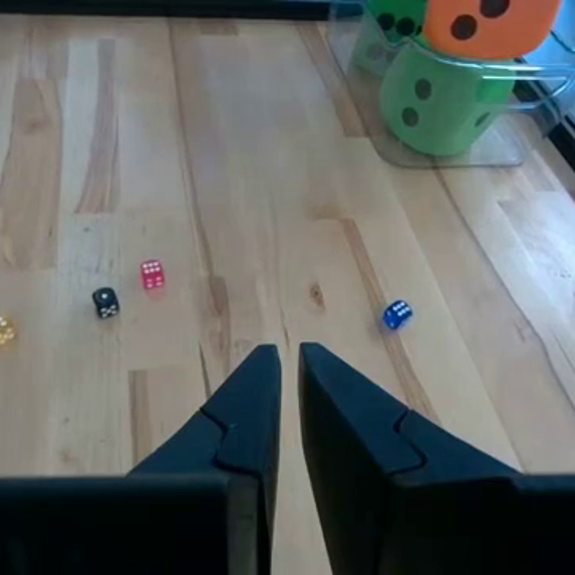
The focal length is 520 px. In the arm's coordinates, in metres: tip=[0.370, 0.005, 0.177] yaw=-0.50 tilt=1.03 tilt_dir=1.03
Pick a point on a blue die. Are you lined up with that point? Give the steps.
Blue die: at (400, 310)
Where the gripper would land if lowered vertically: (248, 558)
Error right in the image ≈ 0.097 m
Error up in the image ≈ 0.145 m
Image right, in the arm's axes = (cos(yaw), sin(yaw)) = (cos(-0.50), sin(-0.50)) = (0.878, -0.479)
Image up, in the arm's axes = (-sin(yaw), cos(yaw)) = (0.479, 0.878)
Move = error right × image right + error up × image up = 0.097 × (0.878, -0.479) + 0.145 × (0.479, 0.878) = (0.155, 0.081) m
Target = tip + move = (0.370, 0.005) + (0.155, 0.081) = (0.525, 0.086) m
Distance to move = √(0.155² + 0.081²) = 0.175 m
Lined up (within 0.02 m)? 0.175 ≥ 0.02, so no
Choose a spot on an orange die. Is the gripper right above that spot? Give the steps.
Orange die: at (478, 29)
Where the gripper would land if lowered vertically: (248, 558)
Error right in the image ≈ 0.154 m
Error up in the image ≈ 0.315 m
Image right, in the arm's axes = (cos(yaw), sin(yaw)) = (cos(-0.50), sin(-0.50)) = (0.878, -0.479)
Image up, in the arm's axes = (-sin(yaw), cos(yaw)) = (0.479, 0.878)
Move = error right × image right + error up × image up = 0.154 × (0.878, -0.479) + 0.315 × (0.479, 0.878) = (0.286, 0.203) m
Target = tip + move = (0.370, 0.005) + (0.286, 0.203) = (0.656, 0.208) m
Distance to move = √(0.286² + 0.203²) = 0.351 m
Lined up (within 0.02 m)? 0.351 ≥ 0.02, so no
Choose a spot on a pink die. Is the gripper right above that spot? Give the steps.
Pink die: at (150, 270)
Where the gripper would land if lowered vertically: (248, 558)
Error right in the image ≈ -0.067 m
Error up in the image ≈ 0.168 m
Image right, in the arm's axes = (cos(yaw), sin(yaw)) = (cos(-0.50), sin(-0.50)) = (0.878, -0.479)
Image up, in the arm's axes = (-sin(yaw), cos(yaw)) = (0.479, 0.878)
Move = error right × image right + error up × image up = -0.067 × (0.878, -0.479) + 0.168 × (0.479, 0.878) = (0.022, 0.180) m
Target = tip + move = (0.370, 0.005) + (0.022, 0.180) = (0.392, 0.185) m
Distance to move = √(0.022² + 0.180²) = 0.181 m
Lined up (within 0.02 m)? 0.181 ≥ 0.02, so no
